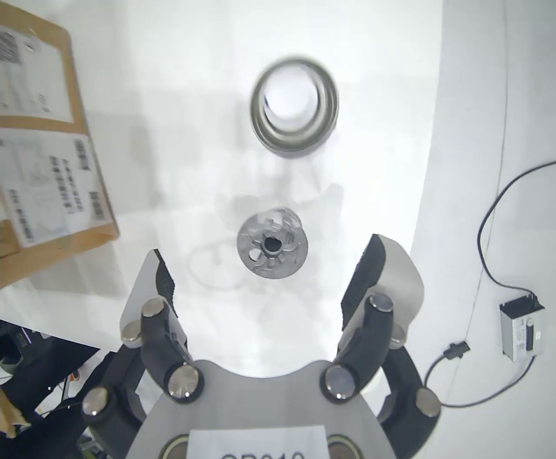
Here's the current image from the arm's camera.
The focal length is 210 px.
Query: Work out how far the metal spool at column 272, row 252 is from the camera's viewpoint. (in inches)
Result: 6.9 in.
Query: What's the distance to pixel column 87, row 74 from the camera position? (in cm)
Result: 20.6 cm.
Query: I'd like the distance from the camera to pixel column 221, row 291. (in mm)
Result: 260 mm.
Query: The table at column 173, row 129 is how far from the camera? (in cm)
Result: 20.8 cm.
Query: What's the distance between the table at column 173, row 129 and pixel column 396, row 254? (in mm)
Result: 224 mm.
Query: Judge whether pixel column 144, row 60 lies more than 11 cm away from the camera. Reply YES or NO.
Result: YES.
